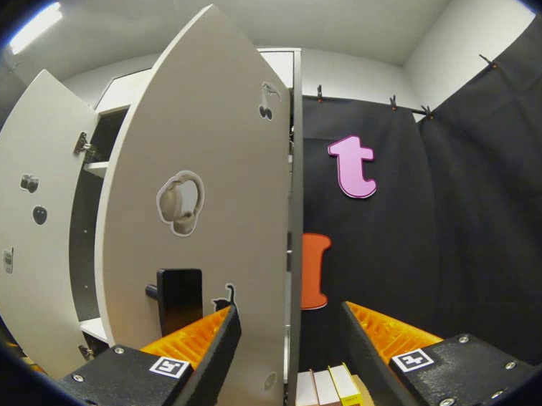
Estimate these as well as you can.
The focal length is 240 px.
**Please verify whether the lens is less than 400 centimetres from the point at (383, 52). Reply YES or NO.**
YES.

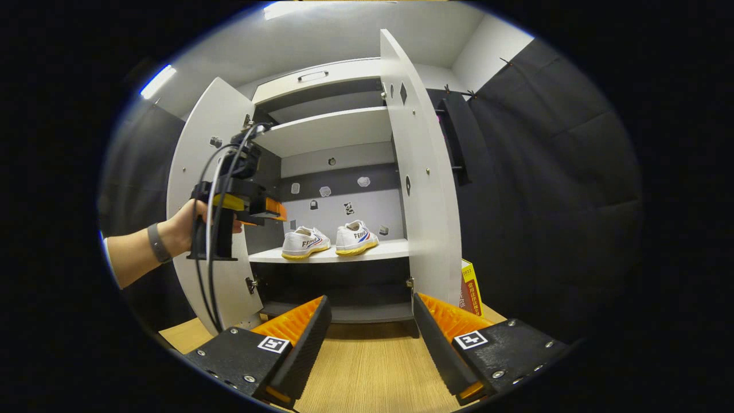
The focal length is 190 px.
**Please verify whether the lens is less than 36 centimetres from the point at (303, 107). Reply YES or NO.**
NO.

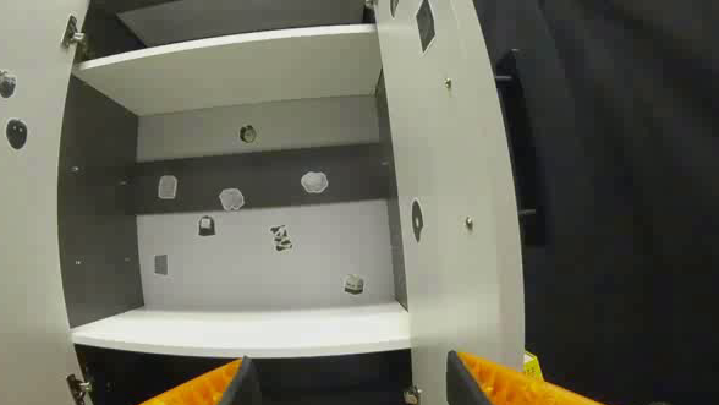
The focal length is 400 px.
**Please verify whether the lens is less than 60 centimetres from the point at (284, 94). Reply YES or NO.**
NO.

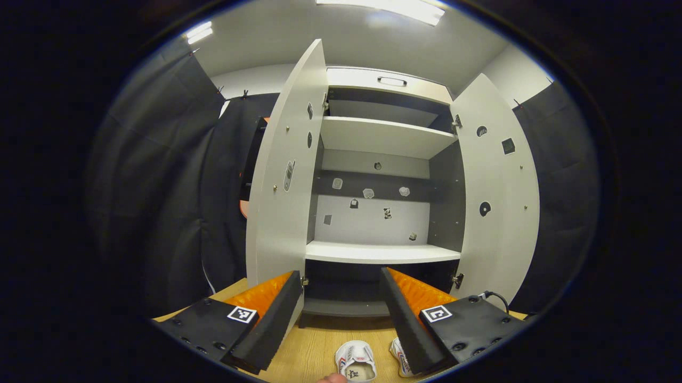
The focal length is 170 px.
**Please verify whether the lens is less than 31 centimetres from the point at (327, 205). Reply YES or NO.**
NO.

